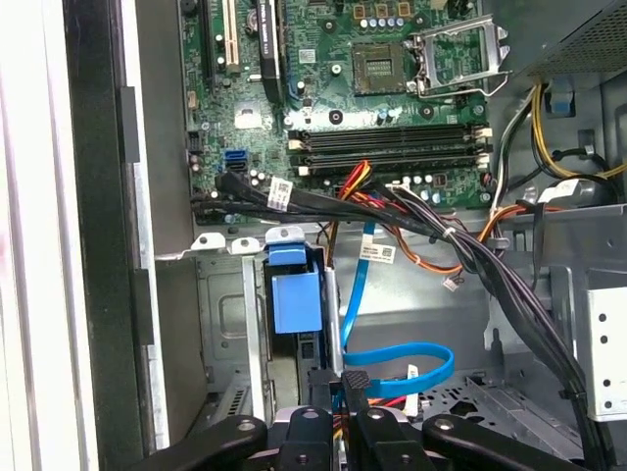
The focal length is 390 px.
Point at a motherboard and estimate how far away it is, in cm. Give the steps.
Pixel: (304, 87)
Endpoints: (185, 104), (485, 104)
Apparent span = 485 - 185 = 300 px
Real span: about 24.4 cm
Distance from the camera = focal length * real span / apparent span = 390 * 24.4 / 300 = 31.7 cm
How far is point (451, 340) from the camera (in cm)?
33.5
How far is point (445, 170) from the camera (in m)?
0.317
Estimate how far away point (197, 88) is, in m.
0.311
